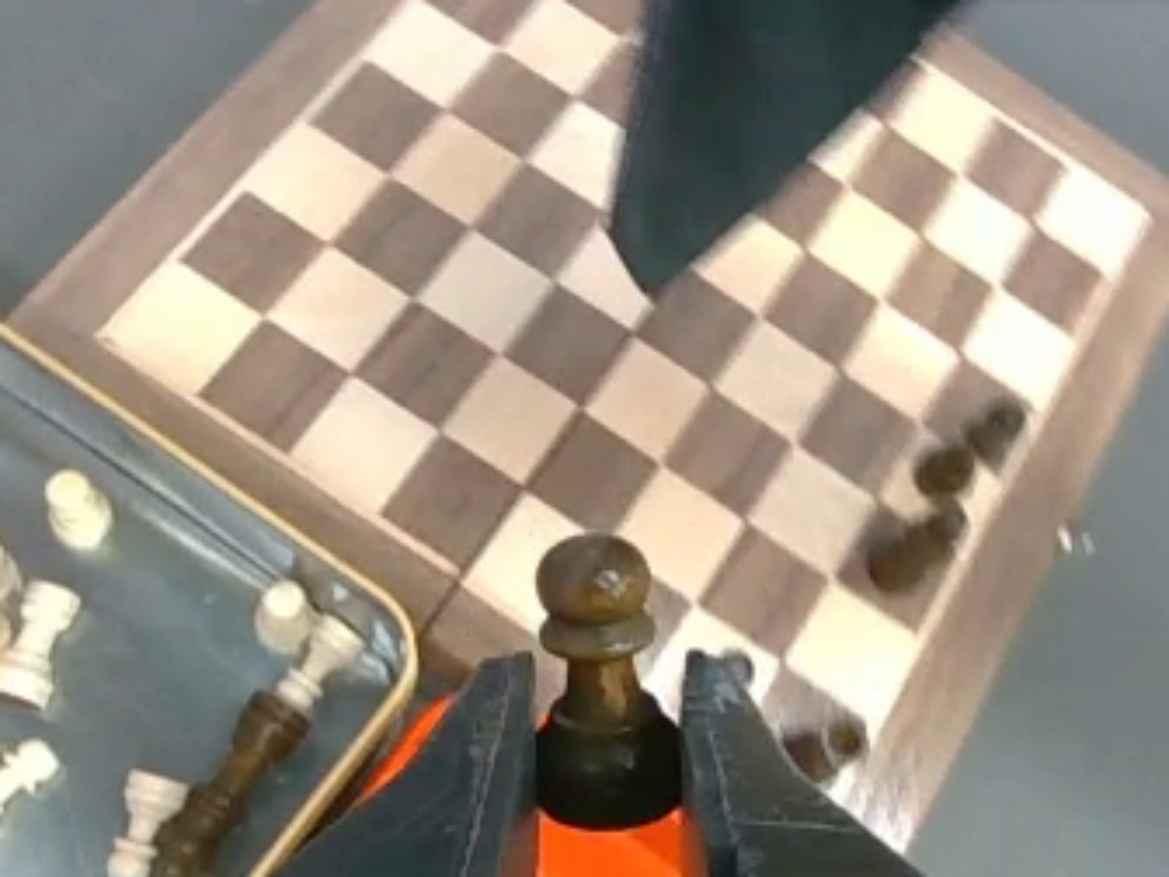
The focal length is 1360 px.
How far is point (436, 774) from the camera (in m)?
0.107
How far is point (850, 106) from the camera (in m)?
0.204
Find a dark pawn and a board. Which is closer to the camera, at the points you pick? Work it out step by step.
Dark pawn: pixel (829, 746), depth ≈ 34.8 cm
Board: pixel (380, 290), depth ≈ 39.6 cm
Comparison: 34.8 < 39.6
Closer to the camera: dark pawn
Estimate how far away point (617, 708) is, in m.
0.130
